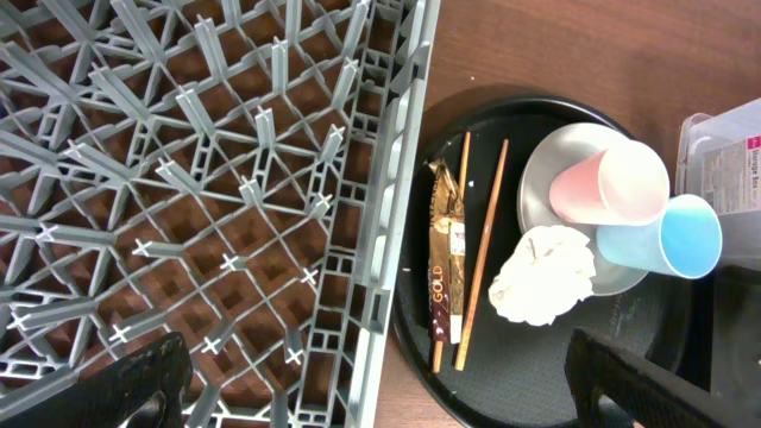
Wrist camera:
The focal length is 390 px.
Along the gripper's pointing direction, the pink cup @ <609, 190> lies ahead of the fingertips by 242 millimeters.
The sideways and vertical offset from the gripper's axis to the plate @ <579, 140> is 216 millimeters to the right and 40 millimeters down.
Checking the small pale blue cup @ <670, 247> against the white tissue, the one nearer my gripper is the white tissue.
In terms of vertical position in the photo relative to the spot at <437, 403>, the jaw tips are further up.
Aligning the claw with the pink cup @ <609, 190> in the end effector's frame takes 200 millimeters to the right and 57 millimeters down.
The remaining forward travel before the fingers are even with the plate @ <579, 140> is 341 millimeters.
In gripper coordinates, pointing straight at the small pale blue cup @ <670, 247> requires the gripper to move down.
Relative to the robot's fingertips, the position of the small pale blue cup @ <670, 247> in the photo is higher.
